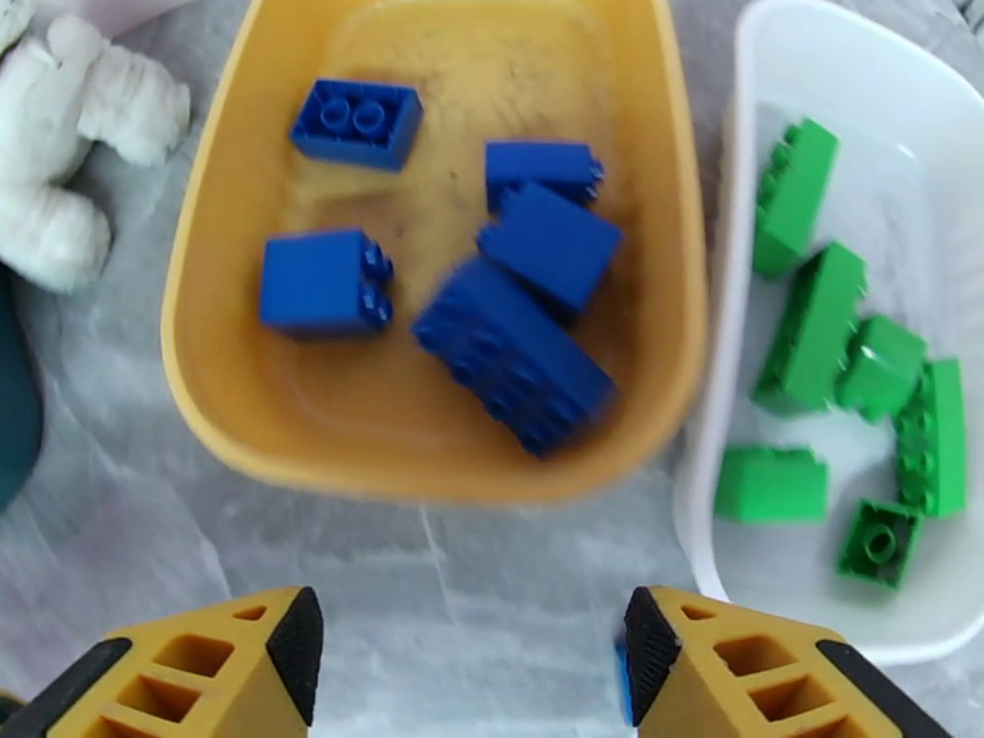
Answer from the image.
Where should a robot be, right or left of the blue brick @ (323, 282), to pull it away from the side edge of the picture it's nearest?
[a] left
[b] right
b

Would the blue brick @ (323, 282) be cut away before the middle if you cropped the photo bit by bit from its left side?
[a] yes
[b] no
a

